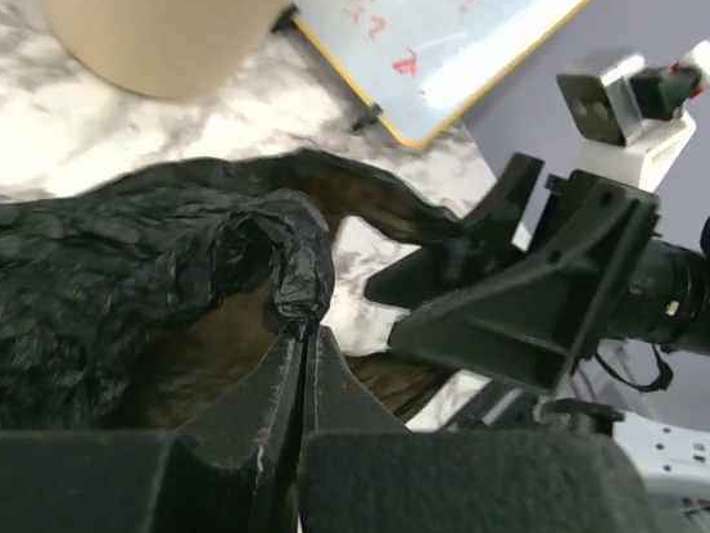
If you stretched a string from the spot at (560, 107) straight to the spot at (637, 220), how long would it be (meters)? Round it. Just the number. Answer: 0.59
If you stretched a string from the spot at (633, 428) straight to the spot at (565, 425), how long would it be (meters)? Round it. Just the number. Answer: 0.06
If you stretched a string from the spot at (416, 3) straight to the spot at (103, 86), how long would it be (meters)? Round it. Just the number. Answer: 0.36
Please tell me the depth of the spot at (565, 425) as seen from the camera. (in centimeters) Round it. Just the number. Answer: 53
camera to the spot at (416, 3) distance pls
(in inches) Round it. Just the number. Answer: 25
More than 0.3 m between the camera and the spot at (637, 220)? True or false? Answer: False
